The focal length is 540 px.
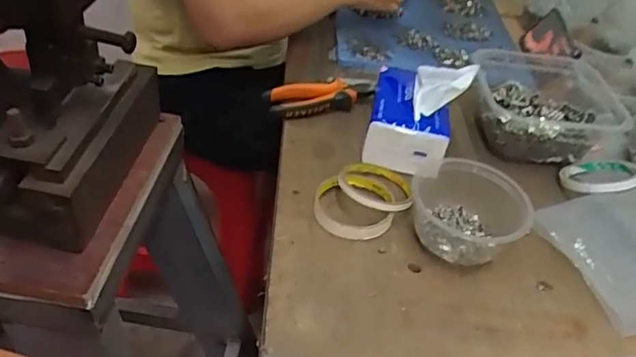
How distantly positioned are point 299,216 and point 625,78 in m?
0.61

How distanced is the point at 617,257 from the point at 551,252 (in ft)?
0.21

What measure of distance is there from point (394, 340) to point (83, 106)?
38.7 centimetres

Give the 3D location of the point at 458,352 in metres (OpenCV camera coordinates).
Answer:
(0.120, 0.148, 0.463)

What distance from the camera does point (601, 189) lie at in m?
0.60

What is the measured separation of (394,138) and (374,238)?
12.6 centimetres

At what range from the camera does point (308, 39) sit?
2.794 ft

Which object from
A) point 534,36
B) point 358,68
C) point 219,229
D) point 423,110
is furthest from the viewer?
point 219,229

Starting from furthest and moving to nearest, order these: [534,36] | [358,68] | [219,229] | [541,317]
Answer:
[219,229] > [534,36] > [358,68] > [541,317]

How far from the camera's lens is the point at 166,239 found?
2.672ft

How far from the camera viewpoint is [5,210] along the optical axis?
500mm

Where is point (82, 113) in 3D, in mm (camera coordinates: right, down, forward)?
(-246, -68, 568)

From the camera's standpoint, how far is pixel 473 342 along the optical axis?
18.60 inches

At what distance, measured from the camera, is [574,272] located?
20.95 inches

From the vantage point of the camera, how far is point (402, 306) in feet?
1.59

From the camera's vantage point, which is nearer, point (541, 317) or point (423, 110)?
point (541, 317)

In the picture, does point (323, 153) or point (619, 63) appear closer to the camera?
point (323, 153)

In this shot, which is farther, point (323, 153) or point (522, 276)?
point (323, 153)

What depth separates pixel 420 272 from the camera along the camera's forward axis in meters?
0.52

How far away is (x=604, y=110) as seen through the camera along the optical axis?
2.288 feet

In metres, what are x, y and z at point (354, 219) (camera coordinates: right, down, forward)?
(0.037, 0.042, 0.548)

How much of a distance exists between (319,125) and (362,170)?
3.95 inches

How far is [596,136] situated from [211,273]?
60.2 cm
